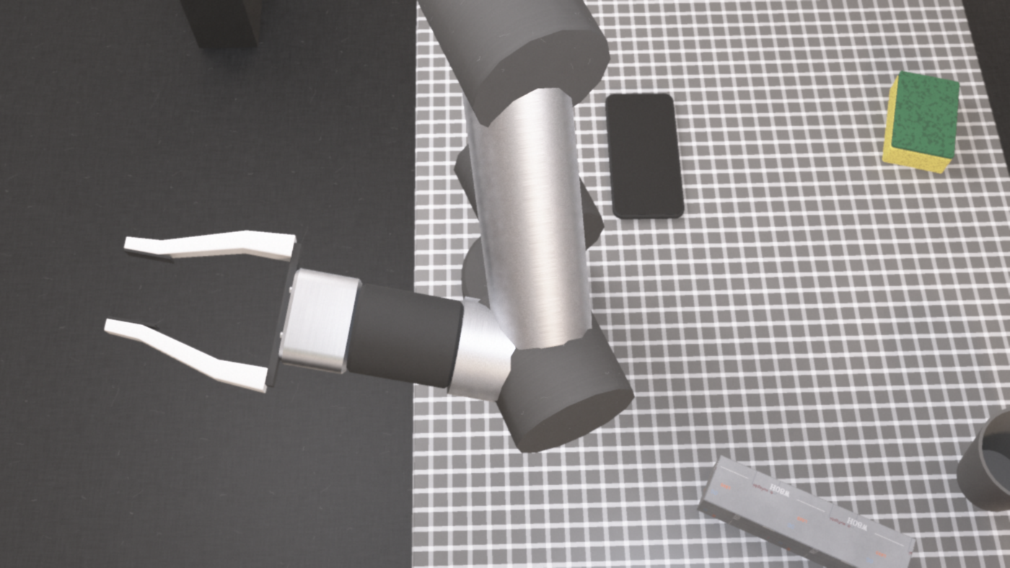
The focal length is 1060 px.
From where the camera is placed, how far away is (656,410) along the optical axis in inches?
40.83

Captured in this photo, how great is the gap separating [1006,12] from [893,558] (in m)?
1.563

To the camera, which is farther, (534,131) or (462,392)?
(462,392)

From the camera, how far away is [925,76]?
1.167m

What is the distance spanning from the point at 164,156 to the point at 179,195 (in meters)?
0.093

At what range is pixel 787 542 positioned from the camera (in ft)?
3.146

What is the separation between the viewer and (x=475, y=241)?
1.080 meters

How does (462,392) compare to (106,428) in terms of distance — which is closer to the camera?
(462,392)

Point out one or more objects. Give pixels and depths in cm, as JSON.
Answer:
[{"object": "box", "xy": [800, 520], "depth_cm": 95.1}]

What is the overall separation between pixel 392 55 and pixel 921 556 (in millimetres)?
1425

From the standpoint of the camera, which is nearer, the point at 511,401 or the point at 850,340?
the point at 511,401

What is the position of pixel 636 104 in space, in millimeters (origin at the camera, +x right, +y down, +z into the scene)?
(147, -201, 1182)

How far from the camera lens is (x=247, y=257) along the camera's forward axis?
6.152ft

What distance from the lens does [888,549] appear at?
3.085 ft

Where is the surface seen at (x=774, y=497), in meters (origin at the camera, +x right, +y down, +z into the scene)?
(0.244, 0.194, 0.960)

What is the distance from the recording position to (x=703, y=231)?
112.2 centimetres

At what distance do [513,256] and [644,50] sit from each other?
0.573m

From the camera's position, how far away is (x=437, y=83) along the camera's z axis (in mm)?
1203
